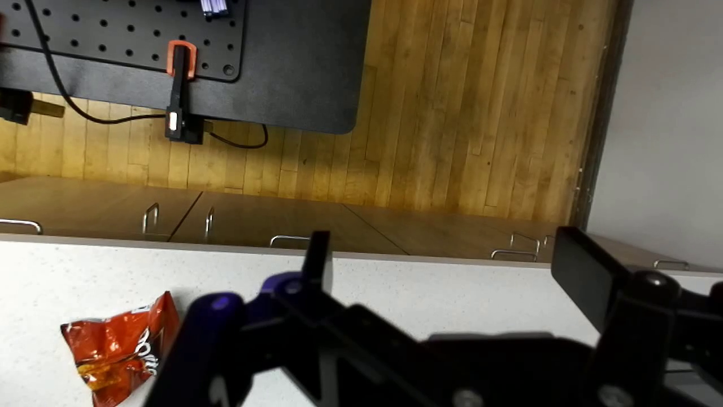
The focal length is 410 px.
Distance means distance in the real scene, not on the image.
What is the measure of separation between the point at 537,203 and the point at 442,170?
18.46 inches

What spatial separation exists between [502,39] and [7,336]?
1666 millimetres

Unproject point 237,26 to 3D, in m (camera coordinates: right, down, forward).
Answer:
(-0.140, -0.195, 0.457)

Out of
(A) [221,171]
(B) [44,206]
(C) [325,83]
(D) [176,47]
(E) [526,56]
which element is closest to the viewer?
(D) [176,47]

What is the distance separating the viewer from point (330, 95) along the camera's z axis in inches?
19.80

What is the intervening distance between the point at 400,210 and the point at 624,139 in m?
0.93

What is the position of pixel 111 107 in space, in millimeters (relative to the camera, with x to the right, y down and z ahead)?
(-766, -294, 1254)

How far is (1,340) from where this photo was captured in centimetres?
49.9

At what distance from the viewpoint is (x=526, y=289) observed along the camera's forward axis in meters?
0.69

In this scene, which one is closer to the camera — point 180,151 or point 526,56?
point 180,151

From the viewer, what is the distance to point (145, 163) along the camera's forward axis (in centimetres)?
129.7

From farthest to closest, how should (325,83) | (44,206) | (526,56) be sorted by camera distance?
(526,56)
(44,206)
(325,83)

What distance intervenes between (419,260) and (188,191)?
897mm

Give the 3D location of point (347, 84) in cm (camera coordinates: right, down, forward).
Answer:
(-2.2, -14.6, 50.7)

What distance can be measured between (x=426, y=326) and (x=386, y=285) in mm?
103

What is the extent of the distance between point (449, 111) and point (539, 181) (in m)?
0.51

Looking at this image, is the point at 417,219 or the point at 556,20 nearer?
the point at 417,219

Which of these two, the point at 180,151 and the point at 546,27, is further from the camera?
the point at 546,27

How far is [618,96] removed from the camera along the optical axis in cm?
168.1

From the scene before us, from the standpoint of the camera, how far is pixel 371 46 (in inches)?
57.58

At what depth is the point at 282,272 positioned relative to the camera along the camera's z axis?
1.860 ft

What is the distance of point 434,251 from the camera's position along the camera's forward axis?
32.31 inches

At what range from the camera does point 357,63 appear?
1.663ft
